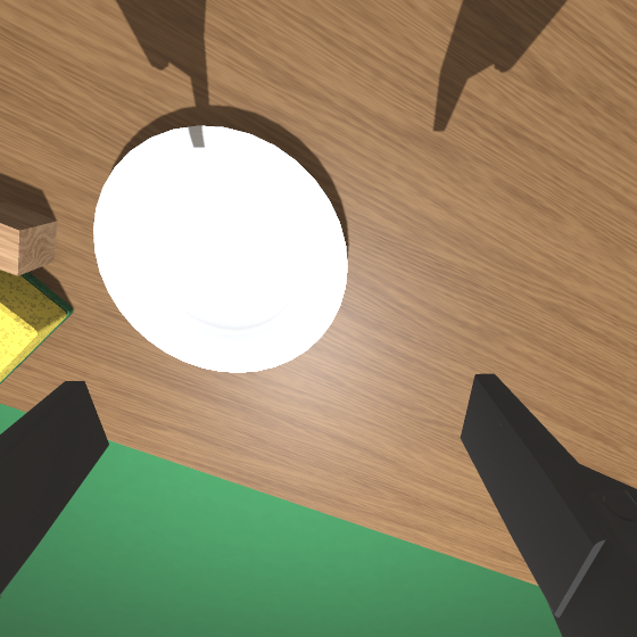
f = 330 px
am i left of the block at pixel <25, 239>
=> no
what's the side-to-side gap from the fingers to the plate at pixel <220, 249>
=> 4.9 centimetres left
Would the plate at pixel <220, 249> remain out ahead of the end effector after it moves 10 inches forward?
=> no
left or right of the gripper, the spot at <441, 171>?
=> right
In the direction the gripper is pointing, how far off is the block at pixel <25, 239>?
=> 11.5 centimetres
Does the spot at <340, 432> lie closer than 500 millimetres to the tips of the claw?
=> yes
